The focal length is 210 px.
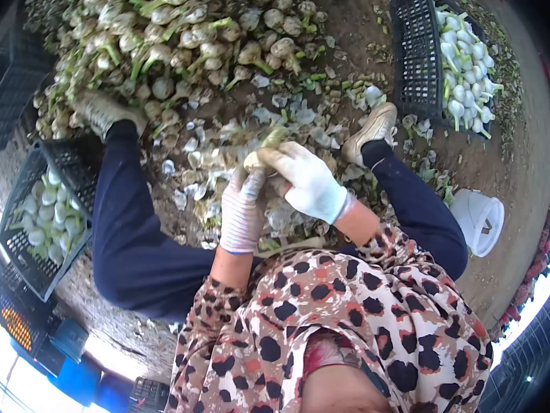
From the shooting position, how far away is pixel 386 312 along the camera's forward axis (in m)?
0.196

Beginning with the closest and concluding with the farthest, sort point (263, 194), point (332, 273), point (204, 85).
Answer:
point (332, 273) < point (263, 194) < point (204, 85)

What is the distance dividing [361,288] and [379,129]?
464 mm

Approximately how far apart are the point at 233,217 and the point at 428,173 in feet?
2.487

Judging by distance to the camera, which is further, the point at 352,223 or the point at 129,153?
the point at 129,153

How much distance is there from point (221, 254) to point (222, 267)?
0.021 meters

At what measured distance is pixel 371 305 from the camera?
220 mm

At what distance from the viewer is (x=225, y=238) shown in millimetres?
330

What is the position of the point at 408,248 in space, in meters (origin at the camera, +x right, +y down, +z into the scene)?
(0.233, 0.070, 0.309)

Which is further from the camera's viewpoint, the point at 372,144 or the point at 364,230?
the point at 372,144

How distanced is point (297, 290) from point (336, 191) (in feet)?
0.522

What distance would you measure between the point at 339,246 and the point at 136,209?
649 mm

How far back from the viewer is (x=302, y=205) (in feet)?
1.056

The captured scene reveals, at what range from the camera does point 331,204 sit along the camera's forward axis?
1.033 feet

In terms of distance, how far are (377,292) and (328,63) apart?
606 millimetres

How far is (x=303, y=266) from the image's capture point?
0.983 ft

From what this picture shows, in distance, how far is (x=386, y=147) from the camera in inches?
20.18

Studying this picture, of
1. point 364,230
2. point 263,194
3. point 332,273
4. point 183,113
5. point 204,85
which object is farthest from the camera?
point 183,113

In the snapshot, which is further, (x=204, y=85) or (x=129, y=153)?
(x=204, y=85)

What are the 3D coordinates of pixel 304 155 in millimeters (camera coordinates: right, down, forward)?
(44, -76, 308)

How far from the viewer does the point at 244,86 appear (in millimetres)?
503

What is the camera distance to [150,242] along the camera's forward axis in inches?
13.06

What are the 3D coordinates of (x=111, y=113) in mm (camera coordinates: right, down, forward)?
(-385, -231, 357)
